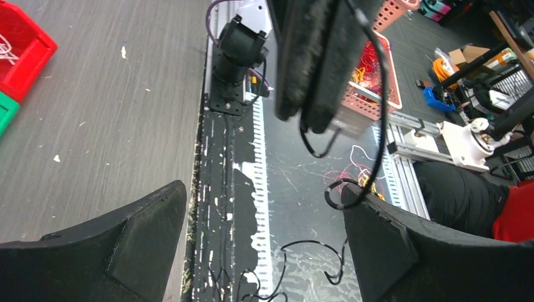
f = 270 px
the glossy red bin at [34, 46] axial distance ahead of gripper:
28.8 cm
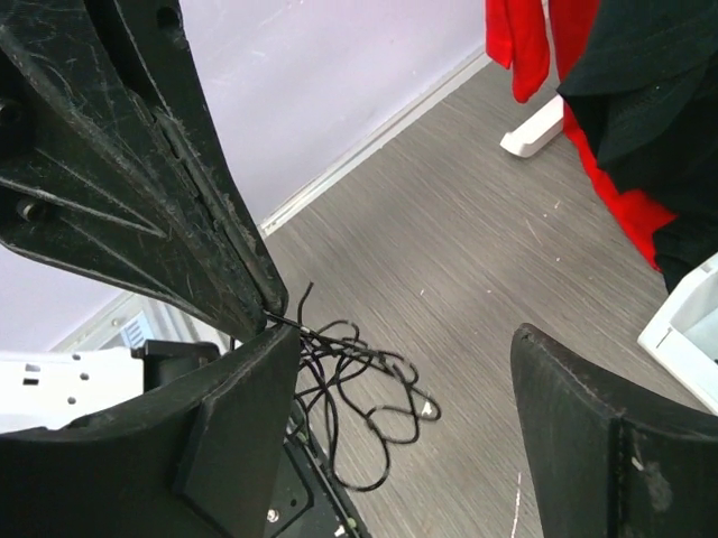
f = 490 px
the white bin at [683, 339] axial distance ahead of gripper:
10.7 cm
